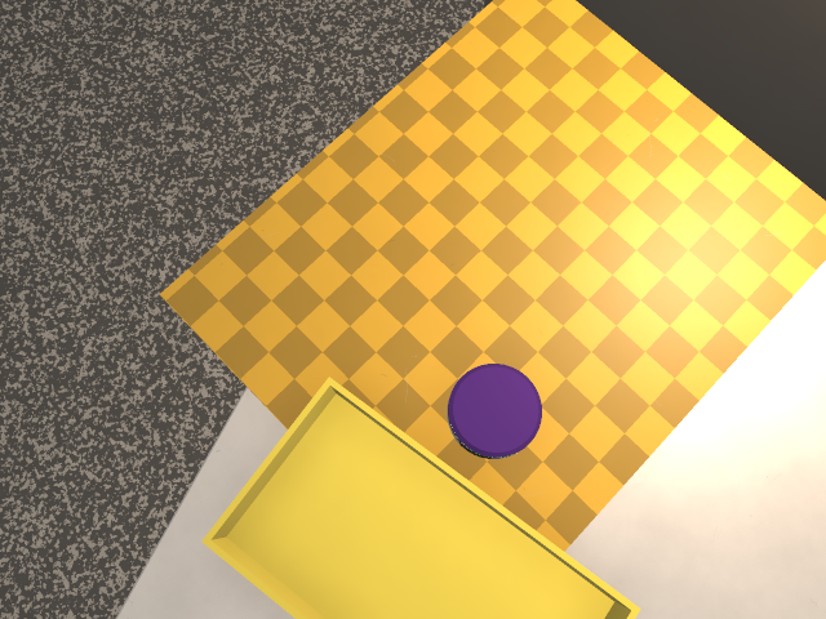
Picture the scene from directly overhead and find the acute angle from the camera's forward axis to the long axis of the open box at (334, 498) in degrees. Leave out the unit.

53

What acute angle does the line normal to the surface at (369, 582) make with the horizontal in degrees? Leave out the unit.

90

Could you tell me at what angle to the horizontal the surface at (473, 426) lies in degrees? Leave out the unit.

0

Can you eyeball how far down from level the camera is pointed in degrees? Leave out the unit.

75

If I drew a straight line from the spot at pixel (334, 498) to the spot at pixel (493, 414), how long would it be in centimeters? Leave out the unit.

16.3

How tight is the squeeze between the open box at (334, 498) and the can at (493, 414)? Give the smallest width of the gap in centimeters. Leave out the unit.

2.4

